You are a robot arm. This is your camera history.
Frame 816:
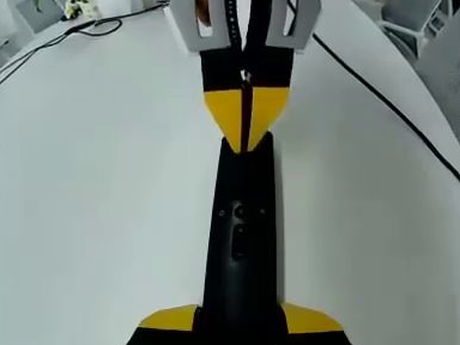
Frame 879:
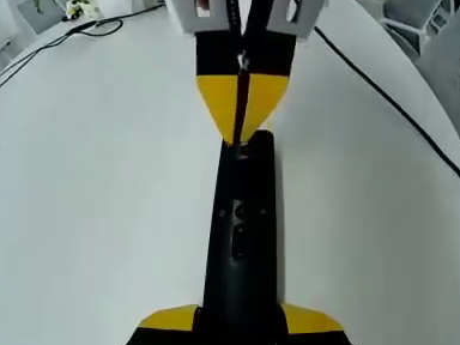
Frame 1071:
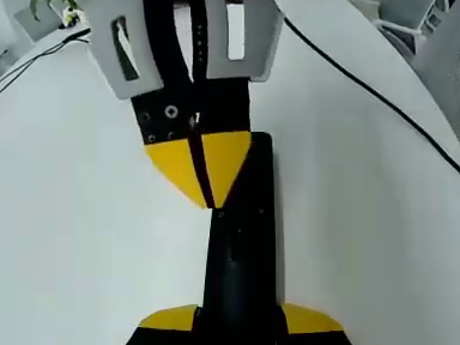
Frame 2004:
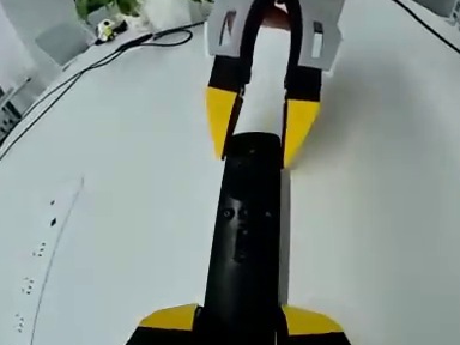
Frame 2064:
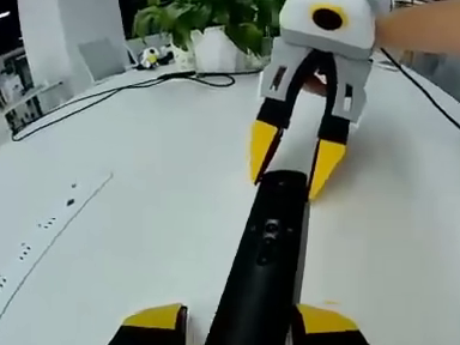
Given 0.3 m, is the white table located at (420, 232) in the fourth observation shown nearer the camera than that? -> Yes
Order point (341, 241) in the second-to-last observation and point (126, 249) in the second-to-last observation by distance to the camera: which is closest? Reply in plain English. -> That's point (341, 241) in the second-to-last observation.
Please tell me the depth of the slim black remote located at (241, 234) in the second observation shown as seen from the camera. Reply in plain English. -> Maybe 0.149 m.
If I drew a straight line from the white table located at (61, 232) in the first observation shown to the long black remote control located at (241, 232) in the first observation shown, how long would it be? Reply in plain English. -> About 0.144 m apart.
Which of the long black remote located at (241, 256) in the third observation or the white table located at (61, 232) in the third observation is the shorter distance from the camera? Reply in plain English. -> The long black remote is closest.
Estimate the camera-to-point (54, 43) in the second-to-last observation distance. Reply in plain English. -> 1.339 m, roughly.
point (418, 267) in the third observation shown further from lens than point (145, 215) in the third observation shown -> No
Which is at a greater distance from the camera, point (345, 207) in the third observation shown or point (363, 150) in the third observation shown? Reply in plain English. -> Point (363, 150) in the third observation shown sits farther back.
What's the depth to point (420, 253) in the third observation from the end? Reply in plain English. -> 0.128 m or so.
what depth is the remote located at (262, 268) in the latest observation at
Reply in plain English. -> Close to 0.138 m.
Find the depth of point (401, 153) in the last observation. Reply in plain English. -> Point (401, 153) in the last observation sits about 0.239 m away.
